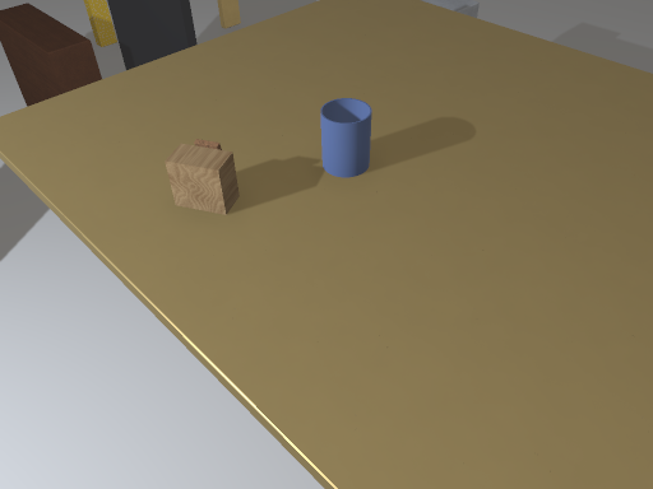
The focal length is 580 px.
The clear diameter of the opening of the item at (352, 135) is 3.3 inches.
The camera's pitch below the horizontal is 42 deg.
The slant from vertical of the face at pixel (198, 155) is 90 deg.
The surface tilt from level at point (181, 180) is 90 deg.
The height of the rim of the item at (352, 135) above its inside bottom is 4.3 inches.
